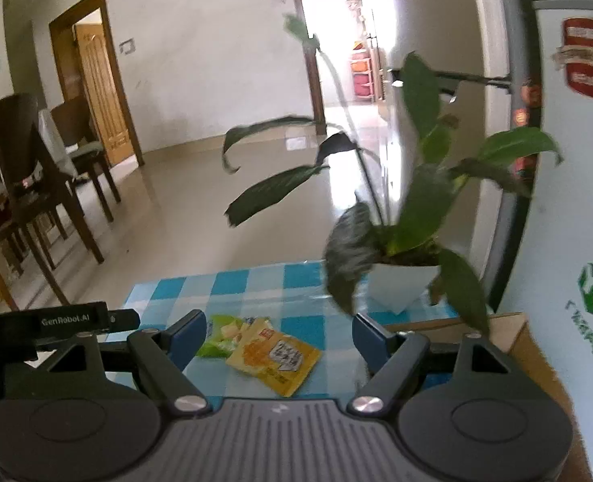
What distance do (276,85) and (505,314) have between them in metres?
2.45

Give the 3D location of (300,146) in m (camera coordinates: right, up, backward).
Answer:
(0.036, 0.699, -2.162)

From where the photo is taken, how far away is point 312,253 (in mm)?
1021

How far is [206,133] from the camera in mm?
2492

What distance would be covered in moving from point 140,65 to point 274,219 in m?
2.19

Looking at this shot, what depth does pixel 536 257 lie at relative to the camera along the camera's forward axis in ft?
1.10

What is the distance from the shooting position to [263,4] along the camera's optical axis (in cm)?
185.0

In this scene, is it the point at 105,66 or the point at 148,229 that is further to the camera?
the point at 105,66

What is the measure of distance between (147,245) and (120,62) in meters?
2.16

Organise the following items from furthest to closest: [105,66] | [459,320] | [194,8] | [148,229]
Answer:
[105,66], [194,8], [148,229], [459,320]

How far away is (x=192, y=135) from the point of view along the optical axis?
8.203 ft

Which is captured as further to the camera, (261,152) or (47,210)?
(261,152)

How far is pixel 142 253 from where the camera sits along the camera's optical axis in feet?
3.83

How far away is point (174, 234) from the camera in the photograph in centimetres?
127.6

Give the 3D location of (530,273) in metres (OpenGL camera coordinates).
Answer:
(0.354, -0.046, -0.350)

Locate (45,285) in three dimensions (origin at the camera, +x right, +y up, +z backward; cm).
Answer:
(-118.4, -20.6, -104.3)

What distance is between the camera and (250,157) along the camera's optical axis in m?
2.09

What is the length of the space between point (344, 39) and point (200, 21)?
237.0 cm

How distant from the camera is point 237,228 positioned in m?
1.24

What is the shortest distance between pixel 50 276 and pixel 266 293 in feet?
3.04

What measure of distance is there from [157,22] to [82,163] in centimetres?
160.3

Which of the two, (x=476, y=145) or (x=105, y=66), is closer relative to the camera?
(x=476, y=145)

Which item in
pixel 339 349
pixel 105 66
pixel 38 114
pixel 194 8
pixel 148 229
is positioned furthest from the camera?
pixel 105 66
